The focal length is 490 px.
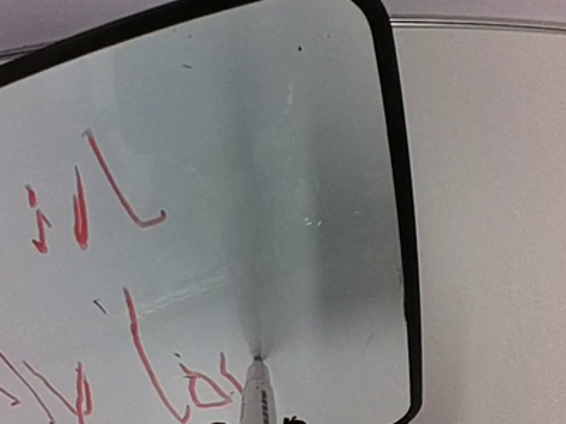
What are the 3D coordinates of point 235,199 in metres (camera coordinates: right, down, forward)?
(-0.014, -0.004, 0.139)

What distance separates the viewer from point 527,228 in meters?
0.291

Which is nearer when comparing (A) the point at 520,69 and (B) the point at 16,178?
(B) the point at 16,178

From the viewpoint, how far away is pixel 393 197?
0.148 metres

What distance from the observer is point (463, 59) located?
0.391 m

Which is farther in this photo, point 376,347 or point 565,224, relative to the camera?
point 565,224

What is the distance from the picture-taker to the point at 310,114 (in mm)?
128

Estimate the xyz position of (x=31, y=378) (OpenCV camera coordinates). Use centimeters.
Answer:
(-10.0, 6.8, 16.9)

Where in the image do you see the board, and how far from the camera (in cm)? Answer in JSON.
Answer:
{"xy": [341, 138], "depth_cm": 13.4}

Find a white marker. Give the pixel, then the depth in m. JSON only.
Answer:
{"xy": [258, 421], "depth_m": 0.117}

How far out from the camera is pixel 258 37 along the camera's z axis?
0.114 metres

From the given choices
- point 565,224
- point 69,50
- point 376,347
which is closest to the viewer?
point 69,50

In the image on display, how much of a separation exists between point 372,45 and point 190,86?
0.048 meters

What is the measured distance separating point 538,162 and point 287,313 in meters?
0.249

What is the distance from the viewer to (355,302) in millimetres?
170

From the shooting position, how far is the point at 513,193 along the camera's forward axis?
0.308m

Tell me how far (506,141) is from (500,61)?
0.097 meters

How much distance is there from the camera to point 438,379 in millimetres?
249

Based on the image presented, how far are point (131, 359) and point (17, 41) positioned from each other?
22.83 inches
